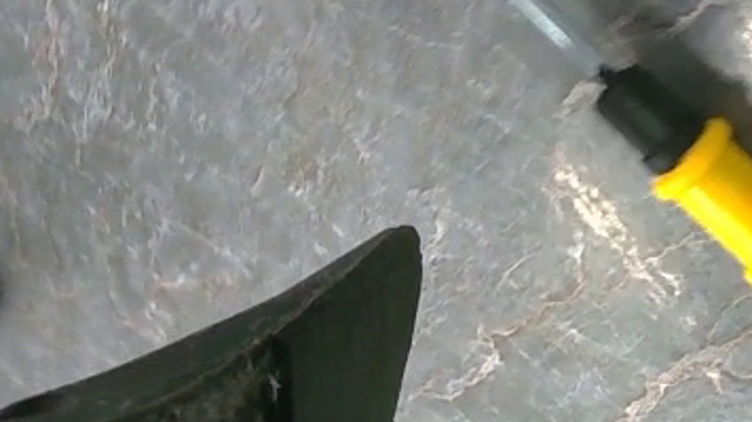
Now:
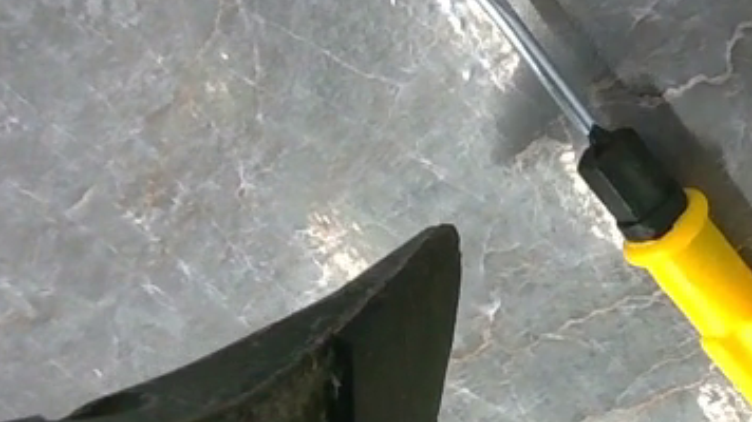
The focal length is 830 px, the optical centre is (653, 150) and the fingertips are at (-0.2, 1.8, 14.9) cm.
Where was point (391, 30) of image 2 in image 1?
[437, 0]
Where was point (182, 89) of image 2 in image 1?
[302, 76]
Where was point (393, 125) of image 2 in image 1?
[459, 86]
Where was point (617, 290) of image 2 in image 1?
[681, 225]
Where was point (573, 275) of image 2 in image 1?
[639, 213]
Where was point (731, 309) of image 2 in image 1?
out of view
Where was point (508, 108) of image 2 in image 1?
[545, 58]
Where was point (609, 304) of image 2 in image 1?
[678, 241]
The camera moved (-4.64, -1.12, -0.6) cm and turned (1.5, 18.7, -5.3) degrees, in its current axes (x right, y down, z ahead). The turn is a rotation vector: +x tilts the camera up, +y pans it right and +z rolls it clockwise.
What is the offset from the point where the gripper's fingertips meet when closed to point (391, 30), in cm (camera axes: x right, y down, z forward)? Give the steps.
In image 1: (437, 0)
Lens distortion: small
With the camera's turn undone = (437, 0) rotated by (-1.5, -18.7, 5.3) degrees = (128, -35)
Disparity in x = 128 - 391 = -263 px
Pixels from centre = 128 - 653 = -525 px
Depth = (focal length × move right - pixels from centre × move ahead) / disparity = (830 × (-4.64) - (-525) × (-0.6)) / (-263) = (-3851.2 - 315) / (-263) = -4166.2 / (-263) = 15.8 cm
Right of the camera = (x - centre x) × depth / focal length = (391 - 653) × 15.8 / 830 = -5.0 cm
Down from the camera = (y - centre y) × depth / focal length = (30 - 150) × 15.8 / 830 = -2.3 cm
Offset = (right, down, depth) - fingertips = (-5.0, -2.3, 15.8) - (-0.2, 1.8, 14.9) = (-4.8, -4.1, 0.9) cm
Between the fingers? no
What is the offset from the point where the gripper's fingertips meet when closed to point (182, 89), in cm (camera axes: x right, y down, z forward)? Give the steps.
In image 1: (302, 76)
Lens distortion: small
With the camera's turn undone = (302, 76) rotated by (-1.5, -18.7, 5.3) degrees = (-72, 30)
Disparity in x = -72 - 182 = -254 px
Pixels from centre = -72 - 653 = -725 px
Depth = (focal length × move right - pixels from centre × move ahead) / disparity = (830 × (-4.64) - (-725) × (-0.6)) / (-254) = (-3851.2 - 435) / (-254) = -4286.2 / (-254) = 16.9 cm
Right of the camera = (x - centre x) × depth / focal length = (182 - 653) × 16.9 / 830 = -9.6 cm
Down from the camera = (y - centre y) × depth / focal length = (89 - 150) × 16.9 / 830 = -1.2 cm
Offset = (right, down, depth) - fingertips = (-9.6, -1.2, 16.9) - (-0.2, 1.8, 14.9) = (-9.4, -3.0, 2.0) cm
Between the fingers? no
